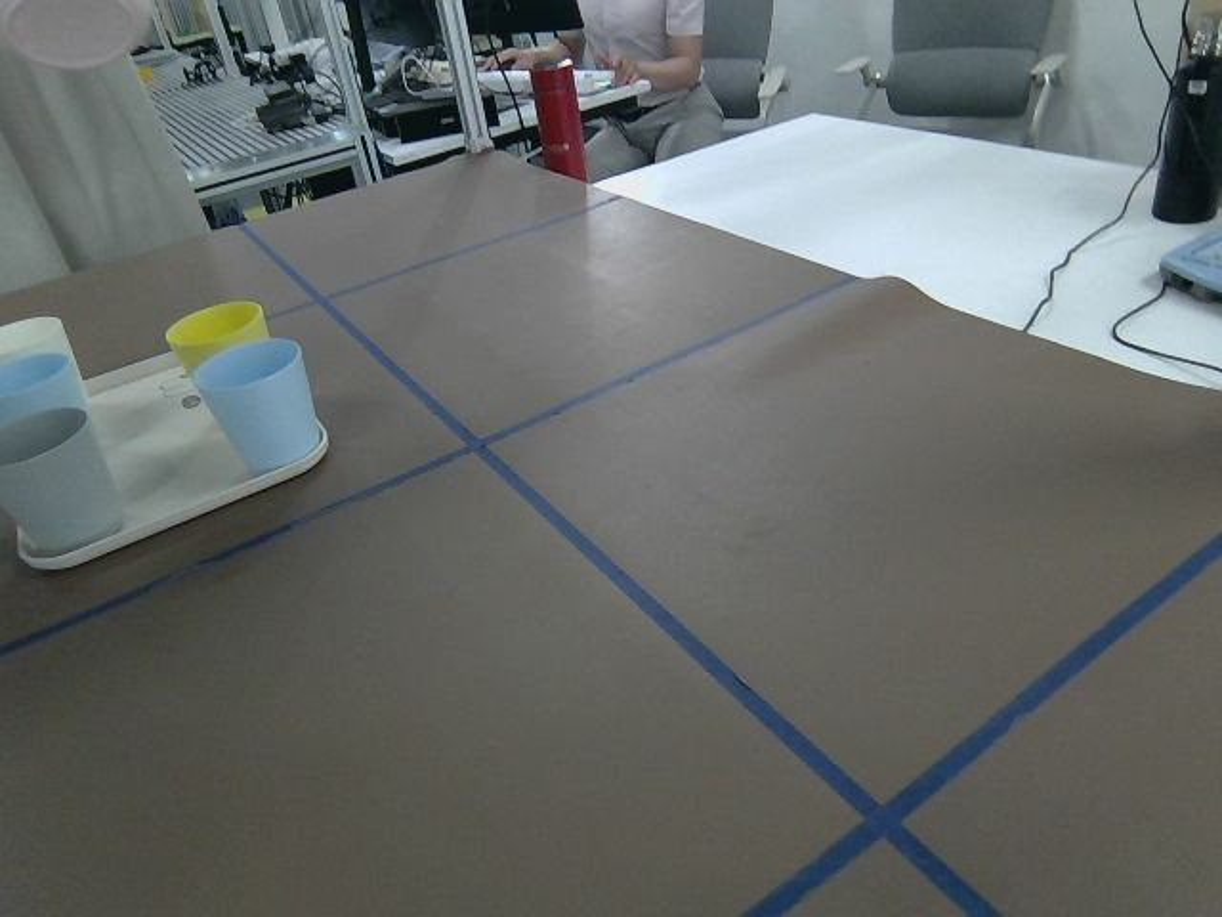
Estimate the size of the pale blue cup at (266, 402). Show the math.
True size ≈ 9.8 cm
Opposite edges: (238, 346), (295, 461)
Size in pixels = √((295 − 238)² + (461 − 346)²) = 128 px
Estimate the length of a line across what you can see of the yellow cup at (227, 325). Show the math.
True size ≈ 7.9 cm
Opposite edges: (174, 351), (260, 310)
Size in pixels = √((260 − 174)² + (351 − 310)²) = 95 px
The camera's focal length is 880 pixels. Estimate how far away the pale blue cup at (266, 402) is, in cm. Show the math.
Distance = focal length × true size / size in pixels = 880 × 9.8 / 128 = 67.4 cm
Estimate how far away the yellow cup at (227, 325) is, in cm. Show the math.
Distance = focal length × true size / size in pixels = 880 × 7.9 / 95 = 73.2 cm
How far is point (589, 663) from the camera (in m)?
0.467
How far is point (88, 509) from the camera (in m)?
0.605
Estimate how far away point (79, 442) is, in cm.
58.8
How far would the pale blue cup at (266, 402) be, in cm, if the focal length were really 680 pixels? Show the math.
Distance = focal length × true size / size in pixels = 680 × 9.8 / 128 = 52.1 cm
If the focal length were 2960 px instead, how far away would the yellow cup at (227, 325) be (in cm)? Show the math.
Distance = focal length × true size / size in pixels = 2960 × 7.9 / 95 = 246.1 cm
